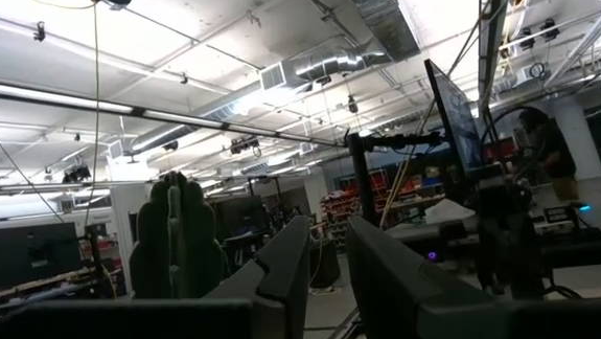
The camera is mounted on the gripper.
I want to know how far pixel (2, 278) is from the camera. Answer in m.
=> 2.49 m
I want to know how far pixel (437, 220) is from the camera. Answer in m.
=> 1.26 m
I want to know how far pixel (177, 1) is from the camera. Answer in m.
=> 2.76 m
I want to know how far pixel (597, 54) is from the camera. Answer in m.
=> 4.73 m
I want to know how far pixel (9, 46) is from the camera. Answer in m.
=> 2.75 m
